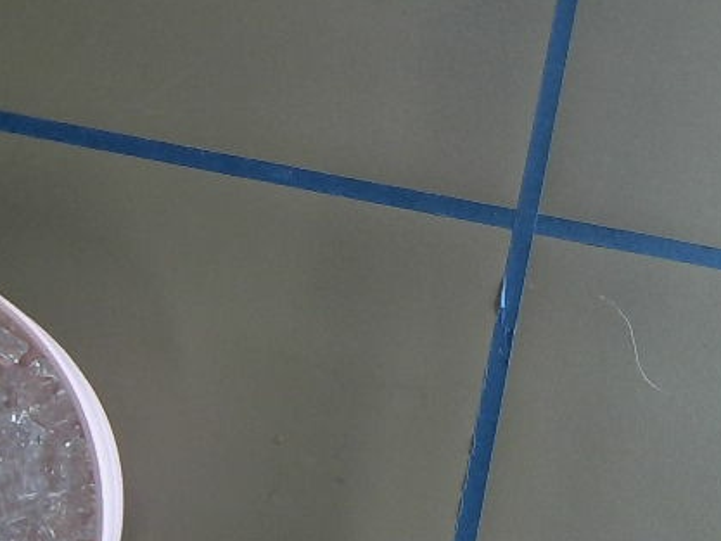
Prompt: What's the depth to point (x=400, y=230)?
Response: Around 38.8 centimetres

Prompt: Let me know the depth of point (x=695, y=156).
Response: Around 38.3 centimetres

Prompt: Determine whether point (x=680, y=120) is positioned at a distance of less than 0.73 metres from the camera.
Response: Yes

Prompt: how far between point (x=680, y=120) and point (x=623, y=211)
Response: Around 5.4 centimetres

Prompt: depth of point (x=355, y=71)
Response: Around 40.1 centimetres

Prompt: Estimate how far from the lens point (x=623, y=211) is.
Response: Around 38.2 centimetres

